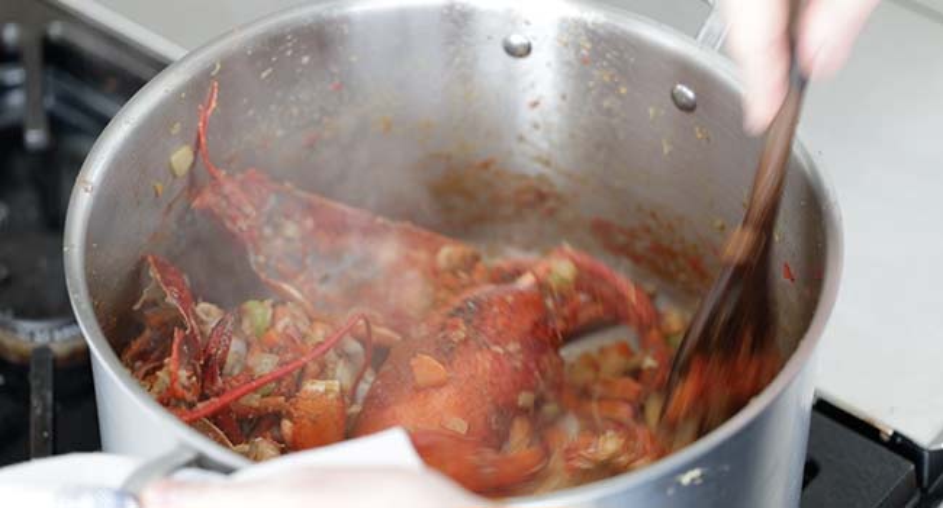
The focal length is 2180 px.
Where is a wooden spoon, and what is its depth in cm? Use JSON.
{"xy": [737, 295], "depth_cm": 85.5}
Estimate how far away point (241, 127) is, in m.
0.908
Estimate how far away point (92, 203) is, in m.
0.804
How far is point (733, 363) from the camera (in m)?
0.865
